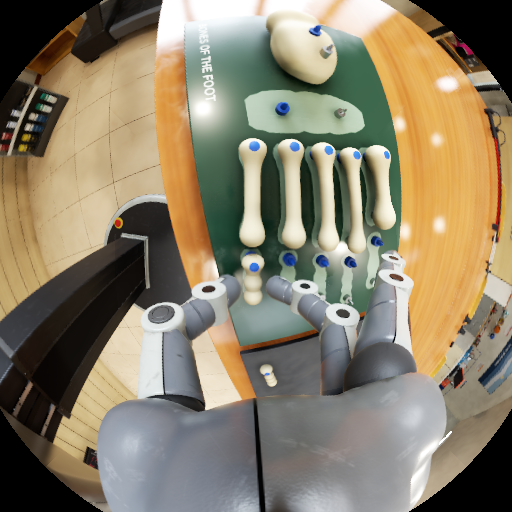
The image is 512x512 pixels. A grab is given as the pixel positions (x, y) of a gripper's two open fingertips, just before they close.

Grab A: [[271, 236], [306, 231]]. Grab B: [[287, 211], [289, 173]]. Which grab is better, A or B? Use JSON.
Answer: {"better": "A", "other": "too_narrow"}

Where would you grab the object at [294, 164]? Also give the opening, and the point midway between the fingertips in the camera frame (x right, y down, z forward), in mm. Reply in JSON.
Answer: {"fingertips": [[269, 193], [306, 192]], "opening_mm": 35, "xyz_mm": [29, -56, 149]}

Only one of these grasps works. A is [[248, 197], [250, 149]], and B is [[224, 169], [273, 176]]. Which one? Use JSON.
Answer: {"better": "B", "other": "too_narrow"}

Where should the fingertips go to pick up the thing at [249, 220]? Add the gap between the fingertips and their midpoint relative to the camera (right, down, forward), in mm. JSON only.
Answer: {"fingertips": [[230, 193], [271, 193]], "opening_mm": 34, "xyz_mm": [-4, -53, 145]}

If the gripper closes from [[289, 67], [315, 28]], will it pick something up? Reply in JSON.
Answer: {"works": false, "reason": "slips"}

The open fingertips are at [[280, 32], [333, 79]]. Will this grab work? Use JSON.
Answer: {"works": false, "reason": "slips"}

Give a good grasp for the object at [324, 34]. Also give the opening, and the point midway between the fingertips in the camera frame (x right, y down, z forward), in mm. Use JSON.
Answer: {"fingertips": [[260, 39], [338, 48]], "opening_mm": 84, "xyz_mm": [45, -205, 77]}

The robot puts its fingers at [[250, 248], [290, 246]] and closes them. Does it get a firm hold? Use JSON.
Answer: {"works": false, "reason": "finger_hits_object"}

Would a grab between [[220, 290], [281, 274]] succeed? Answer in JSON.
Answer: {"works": true}

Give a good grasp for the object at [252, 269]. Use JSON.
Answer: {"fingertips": [[231, 275], [270, 273]]}

